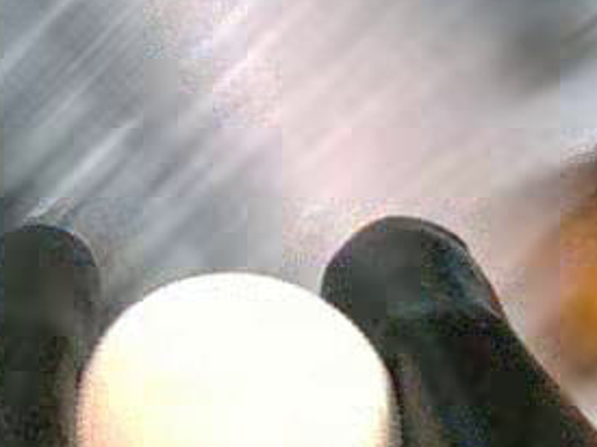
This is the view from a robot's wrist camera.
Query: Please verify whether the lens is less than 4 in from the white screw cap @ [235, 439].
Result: Yes.
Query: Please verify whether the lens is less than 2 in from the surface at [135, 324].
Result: No.
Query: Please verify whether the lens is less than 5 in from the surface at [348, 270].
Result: Yes.
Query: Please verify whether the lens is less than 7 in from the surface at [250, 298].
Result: Yes.
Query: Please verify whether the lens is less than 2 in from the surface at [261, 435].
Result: No.
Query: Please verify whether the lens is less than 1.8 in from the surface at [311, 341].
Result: No.
